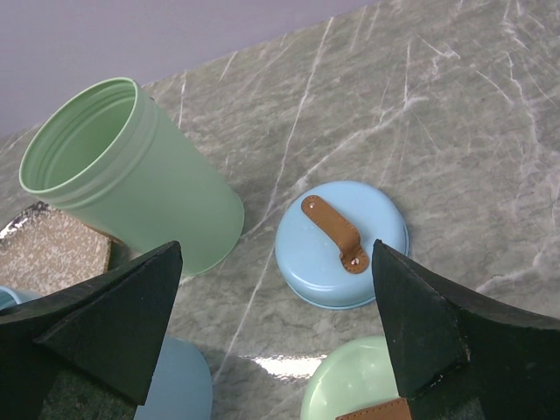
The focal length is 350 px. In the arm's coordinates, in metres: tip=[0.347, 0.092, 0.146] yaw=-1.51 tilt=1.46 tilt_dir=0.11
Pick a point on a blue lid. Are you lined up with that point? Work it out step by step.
Blue lid: at (308, 257)
Spot straight below the gripper: (354, 327)
Offset right in the picture ~ -0.025 m
Offset up in the picture ~ 0.051 m
Picture right, in the arm's axes = (cos(yaw), sin(yaw)) = (cos(-1.51), sin(-1.51)) = (0.061, -0.998)
Picture up, in the arm's axes = (-sin(yaw), cos(yaw)) = (0.998, 0.061)
Move = offset right * picture right + offset up * picture up = -0.025 * (0.061, -0.998) + 0.051 * (0.998, 0.061) = (0.049, 0.028) m
New position = tip + move = (0.347, 0.092) + (0.049, 0.028) = (0.396, 0.120) m
Distance to move = sqrt(0.049**2 + 0.028**2) = 0.056 m
Lined up (within 0.02 m)? 0.056 >= 0.02, so no
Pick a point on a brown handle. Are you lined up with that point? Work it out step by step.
Brown handle: at (329, 220)
Spot straight below the gripper: (354, 327)
Offset right in the picture ~ -0.002 m
Offset up in the picture ~ 0.071 m
Picture right, in the arm's axes = (cos(yaw), sin(yaw)) = (cos(-1.51), sin(-1.51)) = (0.061, -0.998)
Picture up, in the arm's axes = (-sin(yaw), cos(yaw)) = (0.998, 0.061)
Move = offset right * picture right + offset up * picture up = -0.002 * (0.061, -0.998) + 0.071 * (0.998, 0.061) = (0.071, 0.006) m
New position = tip + move = (0.347, 0.092) + (0.071, 0.006) = (0.418, 0.098) m
Distance to move = sqrt(0.071**2 + 0.006**2) = 0.071 m
Lined up (within 0.02 m)? 0.071 >= 0.02, so no
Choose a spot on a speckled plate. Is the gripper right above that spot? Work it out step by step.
Speckled plate: at (49, 253)
Spot straight below the gripper: (354, 327)
Offset right in the picture ~ -0.371 m
Offset up in the picture ~ 0.119 m
Picture right, in the arm's axes = (cos(yaw), sin(yaw)) = (cos(-1.51), sin(-1.51)) = (0.061, -0.998)
Picture up, in the arm's axes = (-sin(yaw), cos(yaw)) = (0.998, 0.061)
Move = offset right * picture right + offset up * picture up = -0.371 * (0.061, -0.998) + 0.119 * (0.998, 0.061) = (0.096, 0.378) m
New position = tip + move = (0.347, 0.092) + (0.096, 0.378) = (0.443, 0.470) m
Distance to move = sqrt(0.096**2 + 0.378**2) = 0.390 m
Lined up (within 0.02 m)? 0.390 >= 0.02, so no
